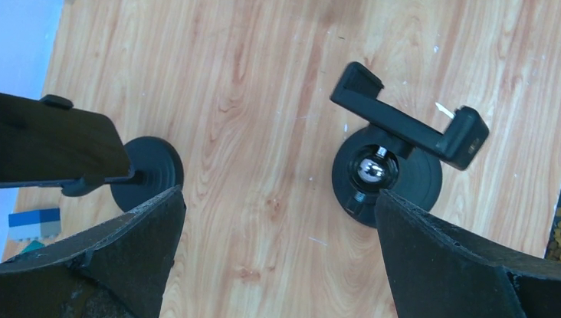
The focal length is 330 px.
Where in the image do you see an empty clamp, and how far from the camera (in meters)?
[408,126], 0.151 meters

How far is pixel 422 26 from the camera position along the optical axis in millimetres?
356

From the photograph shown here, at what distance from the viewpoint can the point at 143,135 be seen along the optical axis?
46.4cm

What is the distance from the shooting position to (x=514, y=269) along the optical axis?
2.58 inches

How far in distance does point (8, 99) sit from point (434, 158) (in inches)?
14.39

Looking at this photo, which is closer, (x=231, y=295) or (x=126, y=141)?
(x=231, y=295)

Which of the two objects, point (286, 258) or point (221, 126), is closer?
point (286, 258)

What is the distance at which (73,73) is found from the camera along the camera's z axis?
1.685 ft

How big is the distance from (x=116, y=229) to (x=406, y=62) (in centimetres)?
34.6

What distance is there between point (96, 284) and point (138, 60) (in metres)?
0.46

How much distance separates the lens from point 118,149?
1.049 feet

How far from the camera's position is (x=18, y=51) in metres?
0.50

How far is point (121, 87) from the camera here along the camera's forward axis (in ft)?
1.58

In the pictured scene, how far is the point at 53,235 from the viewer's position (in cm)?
49.7

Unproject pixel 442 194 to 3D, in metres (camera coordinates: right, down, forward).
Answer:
(0.167, 0.036, 0.340)

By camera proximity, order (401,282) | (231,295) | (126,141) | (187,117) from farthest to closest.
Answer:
(126,141), (187,117), (231,295), (401,282)

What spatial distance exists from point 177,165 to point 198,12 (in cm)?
20.9

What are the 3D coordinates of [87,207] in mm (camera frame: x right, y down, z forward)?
(-285, 71, 488)
